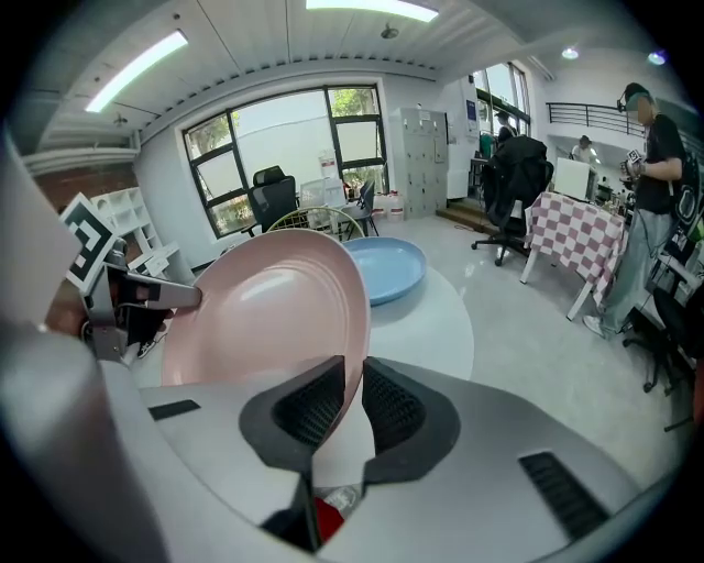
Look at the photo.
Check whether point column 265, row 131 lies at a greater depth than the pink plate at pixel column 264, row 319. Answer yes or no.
Yes.
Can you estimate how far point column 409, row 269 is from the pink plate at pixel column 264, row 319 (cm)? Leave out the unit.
27.3
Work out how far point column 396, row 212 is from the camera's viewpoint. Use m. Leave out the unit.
2.575
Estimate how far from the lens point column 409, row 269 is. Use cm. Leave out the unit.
32.8
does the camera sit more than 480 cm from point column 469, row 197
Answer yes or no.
No.
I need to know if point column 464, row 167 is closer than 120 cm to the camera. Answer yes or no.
No.
